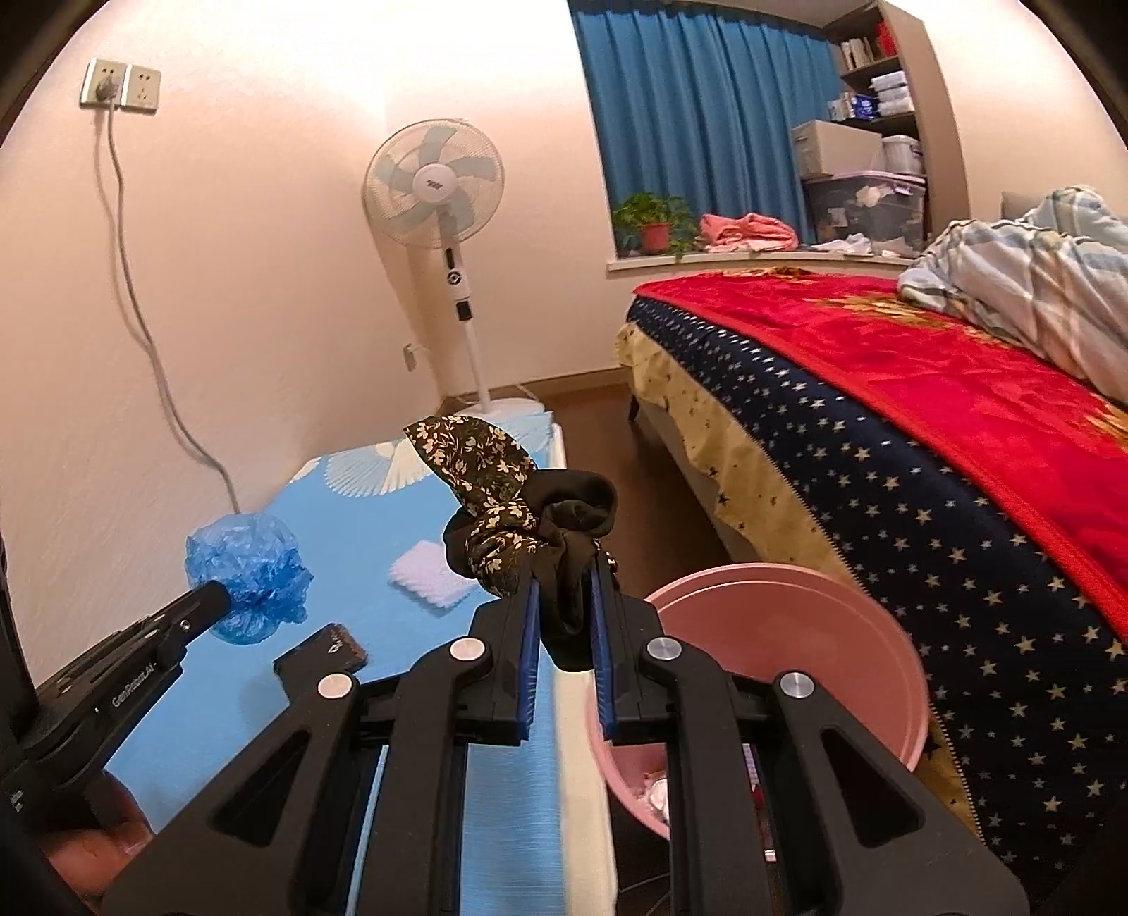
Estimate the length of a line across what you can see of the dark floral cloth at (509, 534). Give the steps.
Actual size ≈ 5.2 cm
Endpoints: (470, 577), (569, 470)
Apparent size = sqrt((569 - 470)^2 + (577 - 470)^2) = 146 px
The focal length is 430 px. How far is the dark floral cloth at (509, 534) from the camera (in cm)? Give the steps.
Distance = focal length * actual size / apparent size = 430 * 5.2 / 146 = 15.3 cm
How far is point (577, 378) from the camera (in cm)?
175.3
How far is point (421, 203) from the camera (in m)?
1.105
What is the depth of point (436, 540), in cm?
45.0
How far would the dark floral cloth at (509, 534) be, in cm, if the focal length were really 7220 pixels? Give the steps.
Distance = focal length * actual size / apparent size = 7220 * 5.2 / 146 = 257.2 cm
